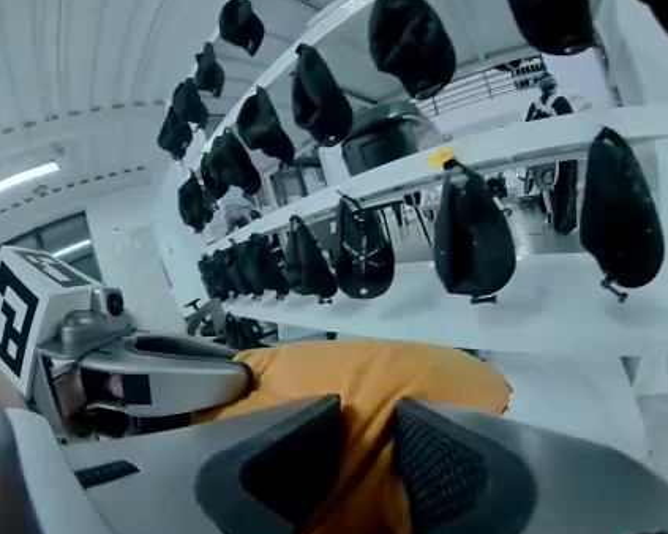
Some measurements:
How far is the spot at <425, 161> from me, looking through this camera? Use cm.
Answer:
41.6
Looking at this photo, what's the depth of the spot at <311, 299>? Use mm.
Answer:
1033
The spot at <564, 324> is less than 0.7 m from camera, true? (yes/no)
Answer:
yes
